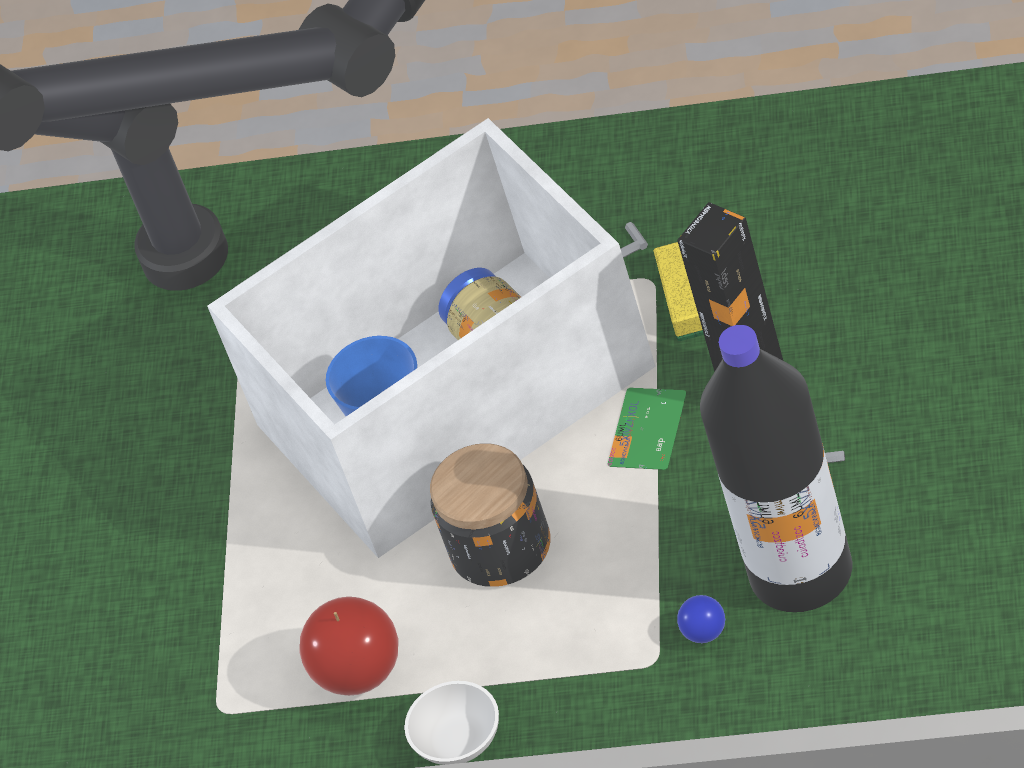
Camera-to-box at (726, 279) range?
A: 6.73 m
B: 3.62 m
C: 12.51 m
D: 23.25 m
B: 3.62 m

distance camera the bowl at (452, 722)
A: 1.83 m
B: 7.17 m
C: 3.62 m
C: 3.62 m

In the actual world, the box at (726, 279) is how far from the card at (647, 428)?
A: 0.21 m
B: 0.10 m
A: 0.21 m

